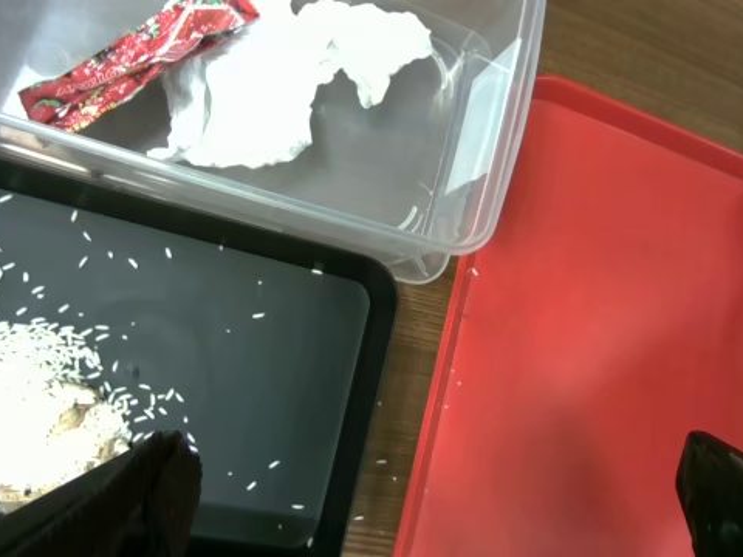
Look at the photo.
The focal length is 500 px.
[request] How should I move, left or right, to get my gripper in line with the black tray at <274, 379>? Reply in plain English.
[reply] With the gripper as reference, the black tray at <274, 379> sits to the left.
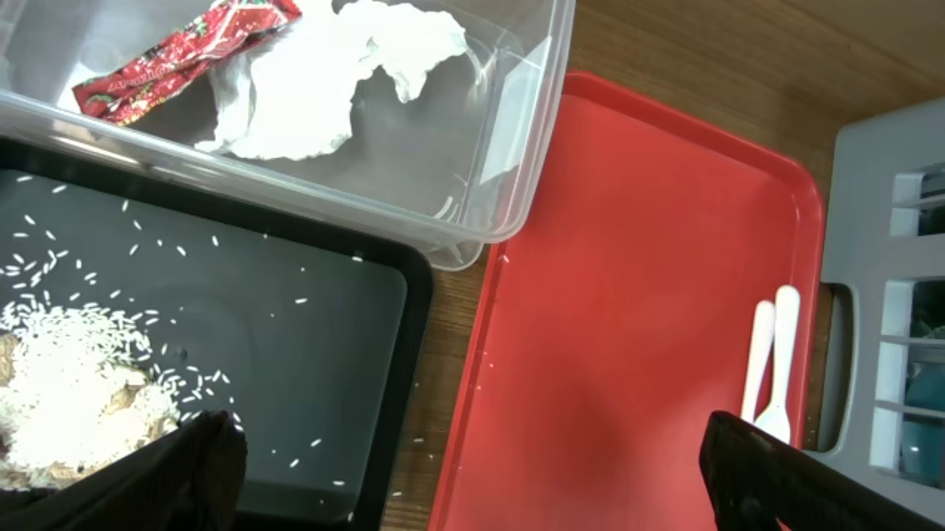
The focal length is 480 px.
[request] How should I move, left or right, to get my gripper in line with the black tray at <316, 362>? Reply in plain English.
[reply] With the gripper as reference, the black tray at <316, 362> sits to the left.
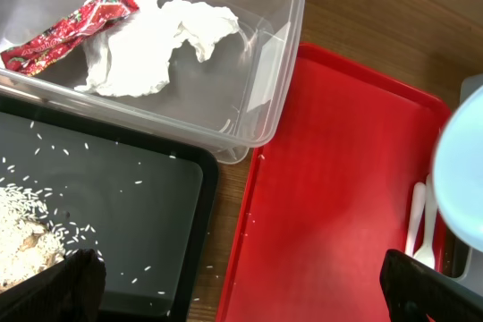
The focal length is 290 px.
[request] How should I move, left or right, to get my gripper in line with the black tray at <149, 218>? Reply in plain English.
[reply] With the gripper as reference, the black tray at <149, 218> sits to the left.
